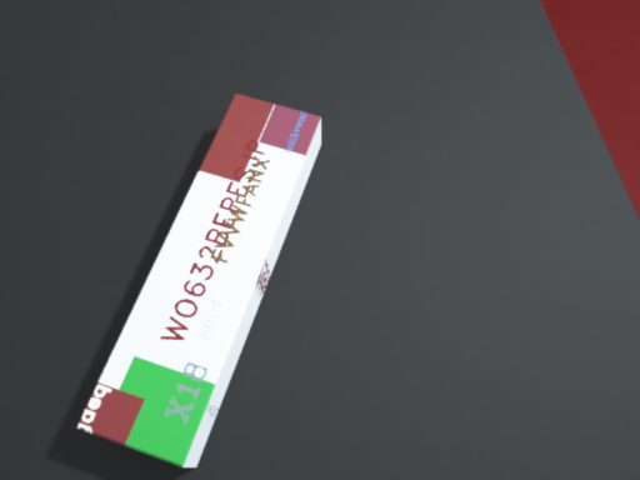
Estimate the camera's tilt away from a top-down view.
~23°
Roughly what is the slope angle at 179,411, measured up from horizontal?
~0°
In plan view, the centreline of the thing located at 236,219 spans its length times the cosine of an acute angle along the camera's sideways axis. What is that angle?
~72°
